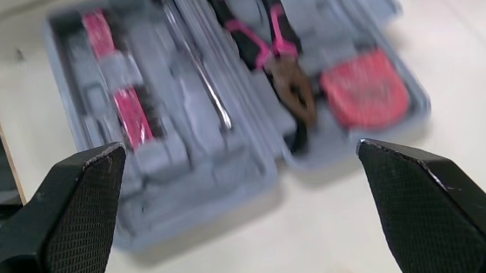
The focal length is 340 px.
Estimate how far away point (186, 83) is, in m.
0.260
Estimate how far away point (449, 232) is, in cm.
6.4
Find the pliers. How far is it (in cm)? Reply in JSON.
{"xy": [276, 58], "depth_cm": 26.2}
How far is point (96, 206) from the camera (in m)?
0.076
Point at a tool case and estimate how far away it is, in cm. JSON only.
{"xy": [185, 178], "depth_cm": 23.4}
